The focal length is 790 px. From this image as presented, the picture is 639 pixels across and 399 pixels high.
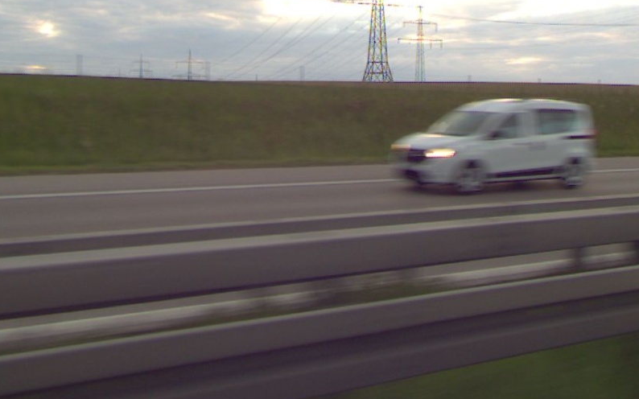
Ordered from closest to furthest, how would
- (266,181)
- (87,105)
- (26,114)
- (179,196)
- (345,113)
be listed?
1. (179,196)
2. (266,181)
3. (26,114)
4. (87,105)
5. (345,113)

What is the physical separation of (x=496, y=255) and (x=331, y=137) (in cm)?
2156

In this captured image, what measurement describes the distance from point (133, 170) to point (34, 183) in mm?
3094

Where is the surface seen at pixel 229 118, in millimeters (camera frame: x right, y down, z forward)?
(-2896, -2523, 25521)

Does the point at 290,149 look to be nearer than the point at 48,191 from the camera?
No

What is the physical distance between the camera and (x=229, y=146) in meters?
21.9

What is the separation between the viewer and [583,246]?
4134 millimetres

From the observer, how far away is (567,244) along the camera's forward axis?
3.97 m

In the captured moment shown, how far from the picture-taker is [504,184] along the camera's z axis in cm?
1675

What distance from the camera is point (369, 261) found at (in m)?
3.39

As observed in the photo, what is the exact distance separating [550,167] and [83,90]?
16051 millimetres

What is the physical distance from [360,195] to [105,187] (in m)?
4.74

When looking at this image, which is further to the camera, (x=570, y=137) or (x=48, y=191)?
(x=570, y=137)

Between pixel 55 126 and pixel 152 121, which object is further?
pixel 152 121

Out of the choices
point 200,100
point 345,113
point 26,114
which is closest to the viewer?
point 26,114

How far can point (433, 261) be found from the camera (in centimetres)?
349

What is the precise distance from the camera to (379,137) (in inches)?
1015

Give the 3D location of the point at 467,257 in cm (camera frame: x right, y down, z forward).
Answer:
(67, 24, 366)

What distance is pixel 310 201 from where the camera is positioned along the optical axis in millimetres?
13680

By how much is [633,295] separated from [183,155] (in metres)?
17.6

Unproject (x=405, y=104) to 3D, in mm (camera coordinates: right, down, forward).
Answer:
(3446, -3643, 31491)

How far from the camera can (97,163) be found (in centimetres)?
1825

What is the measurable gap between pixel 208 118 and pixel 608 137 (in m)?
13.1
